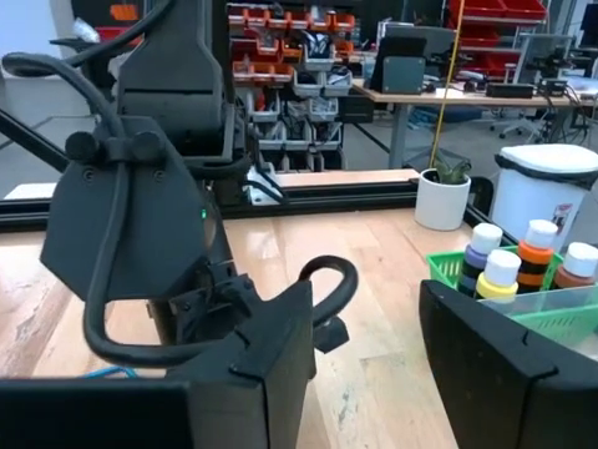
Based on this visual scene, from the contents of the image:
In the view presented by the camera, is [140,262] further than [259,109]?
No

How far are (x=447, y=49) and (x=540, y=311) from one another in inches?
94.27

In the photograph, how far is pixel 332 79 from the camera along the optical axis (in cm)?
209.7

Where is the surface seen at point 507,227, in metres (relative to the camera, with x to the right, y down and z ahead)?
(1.002, 0.015, 1.863)

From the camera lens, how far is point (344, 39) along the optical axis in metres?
2.065

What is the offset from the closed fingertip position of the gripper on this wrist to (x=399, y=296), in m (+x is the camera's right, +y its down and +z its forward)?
(0.095, 0.062, 0.340)

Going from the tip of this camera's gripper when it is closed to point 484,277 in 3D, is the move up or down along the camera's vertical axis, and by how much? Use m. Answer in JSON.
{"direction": "down", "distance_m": 0.028}

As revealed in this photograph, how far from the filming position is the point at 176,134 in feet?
0.792

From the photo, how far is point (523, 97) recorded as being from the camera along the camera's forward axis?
226.2 centimetres

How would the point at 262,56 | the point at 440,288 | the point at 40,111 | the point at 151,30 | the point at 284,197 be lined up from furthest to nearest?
1. the point at 40,111
2. the point at 262,56
3. the point at 284,197
4. the point at 151,30
5. the point at 440,288

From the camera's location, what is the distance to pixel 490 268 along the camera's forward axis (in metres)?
0.335

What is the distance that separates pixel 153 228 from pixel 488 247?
31.4cm

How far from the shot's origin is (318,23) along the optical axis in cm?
197.5

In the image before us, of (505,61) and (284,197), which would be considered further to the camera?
(505,61)

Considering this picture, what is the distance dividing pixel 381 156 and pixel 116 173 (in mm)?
3325

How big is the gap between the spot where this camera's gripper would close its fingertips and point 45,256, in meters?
0.129

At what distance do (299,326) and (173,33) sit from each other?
23.4 centimetres

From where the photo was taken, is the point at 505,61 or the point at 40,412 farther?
the point at 505,61

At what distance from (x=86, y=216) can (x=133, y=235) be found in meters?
0.020

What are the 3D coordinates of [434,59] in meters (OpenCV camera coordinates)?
(0.835, -1.021, 2.429)

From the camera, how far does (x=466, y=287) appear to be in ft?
1.273

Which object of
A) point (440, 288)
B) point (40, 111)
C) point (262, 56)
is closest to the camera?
point (440, 288)

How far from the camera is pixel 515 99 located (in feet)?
7.313

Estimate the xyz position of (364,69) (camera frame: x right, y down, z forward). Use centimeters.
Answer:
(38.5, -91.1, 234.1)

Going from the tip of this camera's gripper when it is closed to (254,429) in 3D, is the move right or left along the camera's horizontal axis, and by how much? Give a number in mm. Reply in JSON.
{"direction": "left", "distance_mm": 24}

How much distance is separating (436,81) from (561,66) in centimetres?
126.8

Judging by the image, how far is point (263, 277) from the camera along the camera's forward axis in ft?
1.575
